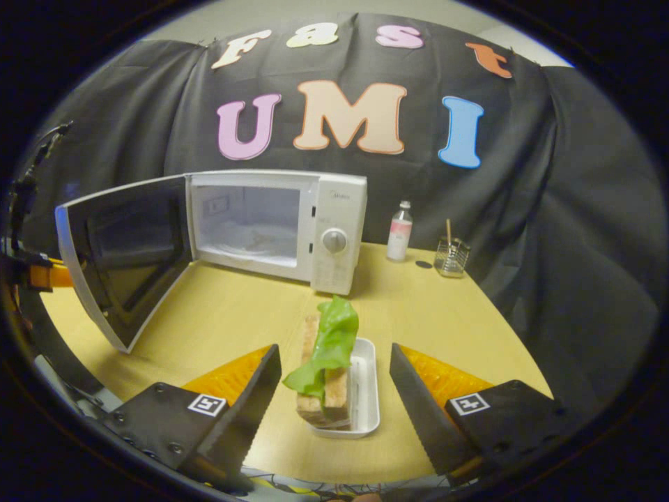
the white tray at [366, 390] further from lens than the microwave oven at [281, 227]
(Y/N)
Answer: N.
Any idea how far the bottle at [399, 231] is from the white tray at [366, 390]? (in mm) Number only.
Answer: 470
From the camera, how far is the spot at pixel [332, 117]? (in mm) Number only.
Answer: 599
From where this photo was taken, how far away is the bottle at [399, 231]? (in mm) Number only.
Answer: 590
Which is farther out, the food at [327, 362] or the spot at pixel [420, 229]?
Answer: spot at pixel [420, 229]
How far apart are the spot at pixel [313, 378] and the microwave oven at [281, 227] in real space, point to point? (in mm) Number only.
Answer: 514
